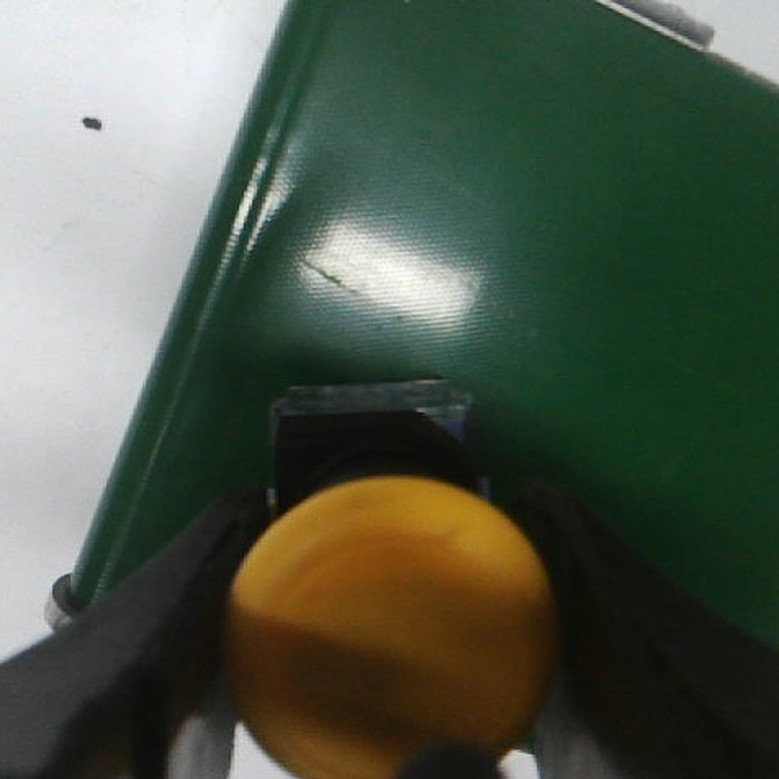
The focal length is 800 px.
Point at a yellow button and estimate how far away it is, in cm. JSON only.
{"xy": [391, 612], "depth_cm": 9.0}
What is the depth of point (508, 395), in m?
0.17
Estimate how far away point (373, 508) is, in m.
0.10
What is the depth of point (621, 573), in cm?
9.4
